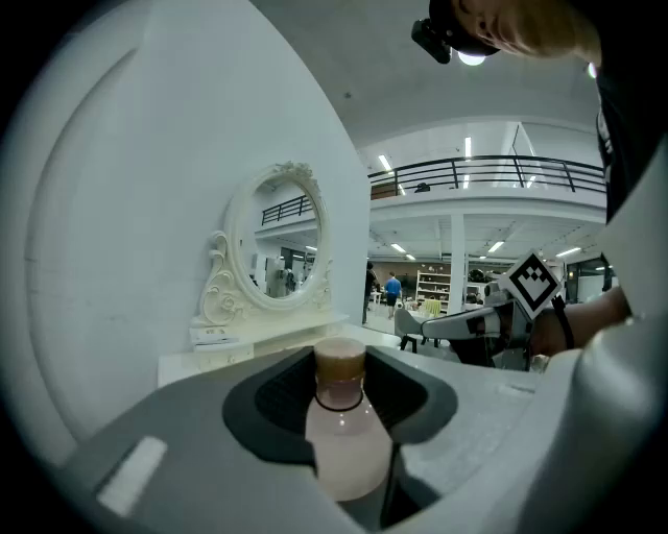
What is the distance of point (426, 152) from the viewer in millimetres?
3500

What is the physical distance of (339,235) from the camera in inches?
39.74

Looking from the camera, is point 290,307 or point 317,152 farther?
point 317,152

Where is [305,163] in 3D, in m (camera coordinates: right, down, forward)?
(-0.151, -0.520, 0.673)

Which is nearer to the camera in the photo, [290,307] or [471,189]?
[290,307]

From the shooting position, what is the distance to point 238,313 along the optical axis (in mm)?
509

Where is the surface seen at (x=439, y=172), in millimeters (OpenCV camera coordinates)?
(2301, -2166, 2801)

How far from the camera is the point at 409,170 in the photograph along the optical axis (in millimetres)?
3193

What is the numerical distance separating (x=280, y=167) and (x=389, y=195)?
3.390 meters

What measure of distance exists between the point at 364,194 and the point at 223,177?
1.179 metres

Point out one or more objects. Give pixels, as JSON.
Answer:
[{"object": "small pale pink bottle", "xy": [343, 439]}]

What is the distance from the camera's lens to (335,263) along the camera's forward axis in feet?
3.198

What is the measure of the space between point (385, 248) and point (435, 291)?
293.7cm

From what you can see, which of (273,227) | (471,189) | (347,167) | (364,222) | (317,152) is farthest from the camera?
(471,189)

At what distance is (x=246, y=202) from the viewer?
0.524m

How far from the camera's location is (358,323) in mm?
1336

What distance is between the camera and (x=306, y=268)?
82.8 cm

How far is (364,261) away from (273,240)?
894 millimetres
